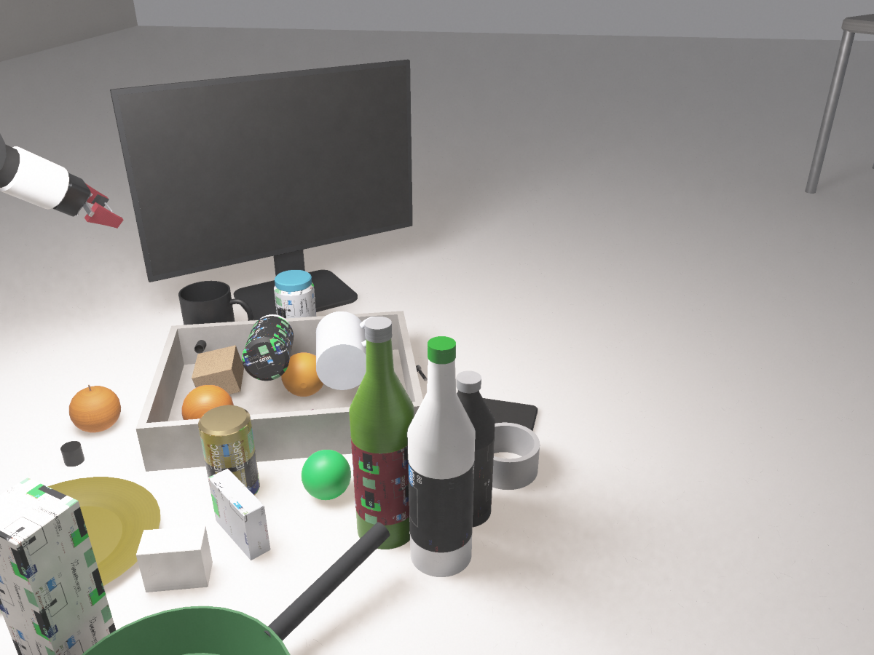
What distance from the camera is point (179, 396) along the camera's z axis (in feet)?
4.09

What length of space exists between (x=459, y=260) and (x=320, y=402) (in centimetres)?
62.7

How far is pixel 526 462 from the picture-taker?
1034 mm

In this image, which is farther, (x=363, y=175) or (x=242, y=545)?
(x=363, y=175)

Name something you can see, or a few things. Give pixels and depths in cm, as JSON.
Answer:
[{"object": "bottle", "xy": [381, 440], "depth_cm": 86.9}, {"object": "box", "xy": [219, 369], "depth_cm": 121.8}]

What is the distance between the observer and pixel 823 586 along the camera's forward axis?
897mm

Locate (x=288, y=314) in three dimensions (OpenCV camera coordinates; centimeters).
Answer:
(-26.5, -2.4, 136.1)

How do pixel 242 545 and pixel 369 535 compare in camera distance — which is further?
pixel 242 545

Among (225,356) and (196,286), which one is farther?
(196,286)

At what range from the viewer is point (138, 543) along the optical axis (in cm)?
94.3

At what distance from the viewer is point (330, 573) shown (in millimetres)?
837

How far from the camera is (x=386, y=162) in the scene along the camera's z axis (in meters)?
1.55

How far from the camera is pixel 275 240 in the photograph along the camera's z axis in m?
1.49

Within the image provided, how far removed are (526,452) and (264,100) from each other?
78.0cm

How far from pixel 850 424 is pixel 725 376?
20.3cm

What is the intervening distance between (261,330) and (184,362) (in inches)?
8.98

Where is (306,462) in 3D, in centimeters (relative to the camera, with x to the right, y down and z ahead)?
(-17.4, 18.0, 101.3)

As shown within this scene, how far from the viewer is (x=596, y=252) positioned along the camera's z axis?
177.8cm
